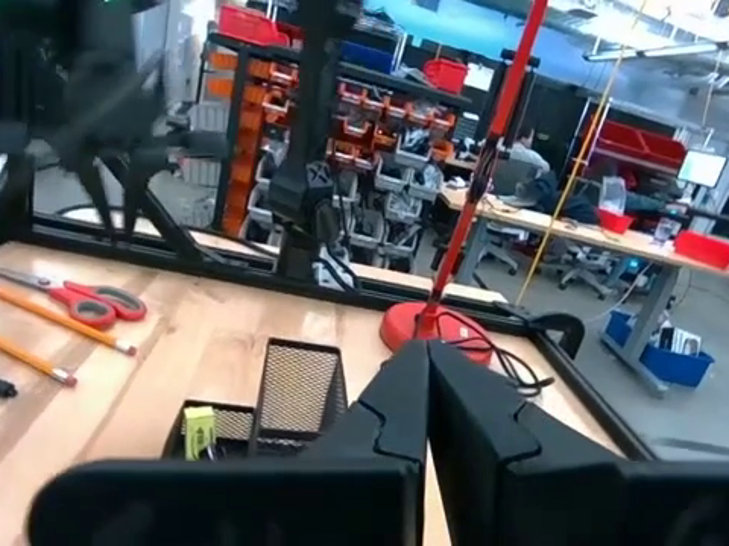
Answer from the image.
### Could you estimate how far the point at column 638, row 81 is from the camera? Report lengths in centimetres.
Estimated at 461.4 cm.

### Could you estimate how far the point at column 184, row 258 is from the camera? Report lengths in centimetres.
Estimated at 65.3 cm.

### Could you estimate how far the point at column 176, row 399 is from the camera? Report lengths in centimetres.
Estimated at 42.0 cm.

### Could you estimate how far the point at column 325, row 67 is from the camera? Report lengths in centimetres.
Estimated at 56.9 cm.

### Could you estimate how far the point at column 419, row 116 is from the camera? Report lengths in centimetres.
Estimated at 208.9 cm.

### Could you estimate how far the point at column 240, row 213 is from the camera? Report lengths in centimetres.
Estimated at 246.5 cm.

